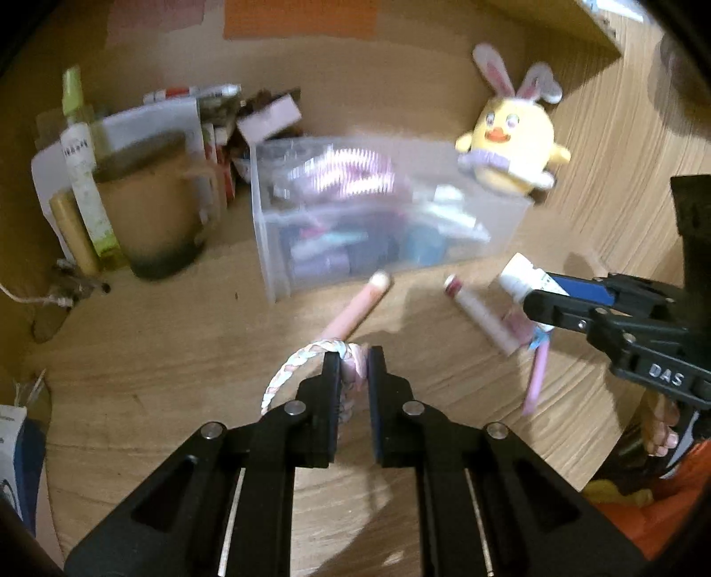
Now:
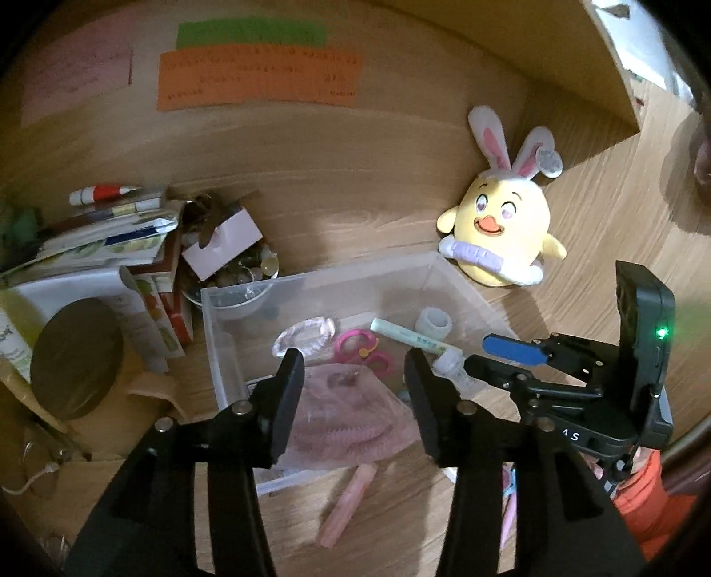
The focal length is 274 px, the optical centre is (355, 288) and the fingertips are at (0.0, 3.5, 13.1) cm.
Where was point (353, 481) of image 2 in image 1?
[364, 286]
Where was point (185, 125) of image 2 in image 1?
[244, 50]
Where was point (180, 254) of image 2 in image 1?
[235, 123]
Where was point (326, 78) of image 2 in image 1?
[351, 19]
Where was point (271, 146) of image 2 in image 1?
[311, 65]
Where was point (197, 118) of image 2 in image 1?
[253, 45]
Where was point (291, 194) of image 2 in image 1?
[327, 103]
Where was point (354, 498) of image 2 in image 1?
[364, 300]
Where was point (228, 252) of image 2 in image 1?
[274, 125]
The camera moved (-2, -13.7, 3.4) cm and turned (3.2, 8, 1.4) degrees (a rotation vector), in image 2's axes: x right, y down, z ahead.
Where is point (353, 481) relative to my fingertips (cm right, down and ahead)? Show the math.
Match in image 1: (364, 286)
Lens distortion: too large to triangulate
Depth ≈ 17.2 cm
Right of the camera ≈ -0.2 cm
Down from the camera ≈ 14.9 cm
Offset = (right, down, depth) - fingertips = (-0.2, 14.9, 17.2) - (0.0, 3.5, 13.1) = (-0.2, 11.4, 4.1) cm
If I closed now, would that point be between the fingertips? no
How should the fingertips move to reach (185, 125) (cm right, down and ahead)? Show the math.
Match in image 1: (244, 50)
Lens distortion: too large to triangulate
Depth ≈ 18.7 cm
Right of the camera ≈ -16.1 cm
Down from the camera ≈ -15.4 cm
Offset = (right, down, depth) - fingertips = (-16.1, -15.4, 18.7) - (0.0, 3.5, 13.1) = (-16.1, -18.9, 5.6) cm
If I closed now, would that point be between the fingertips? no
